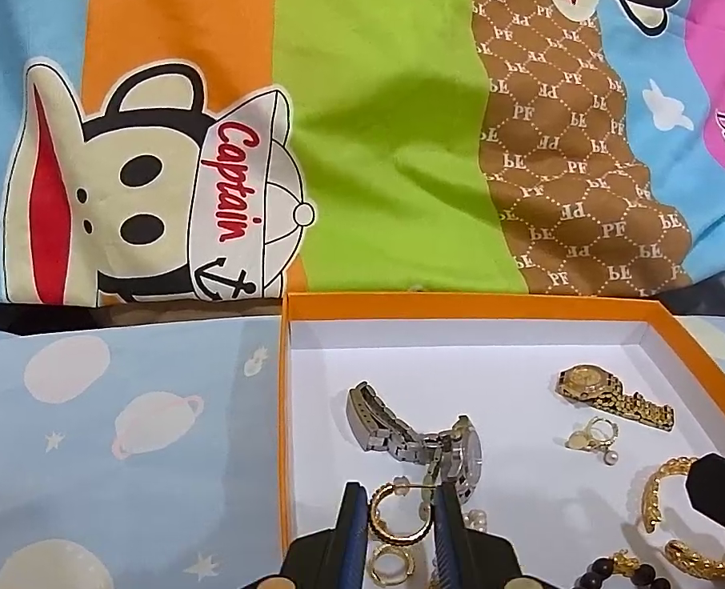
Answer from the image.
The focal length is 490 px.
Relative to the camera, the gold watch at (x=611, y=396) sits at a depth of 20.6 cm.
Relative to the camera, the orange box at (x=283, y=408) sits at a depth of 16.8 cm.
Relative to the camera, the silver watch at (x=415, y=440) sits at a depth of 17.7 cm.
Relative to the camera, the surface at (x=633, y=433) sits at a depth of 19.5 cm.
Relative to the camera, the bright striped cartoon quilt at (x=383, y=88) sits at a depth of 31.3 cm.
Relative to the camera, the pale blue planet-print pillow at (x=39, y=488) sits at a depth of 14.9 cm.
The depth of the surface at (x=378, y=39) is 31.0 cm.
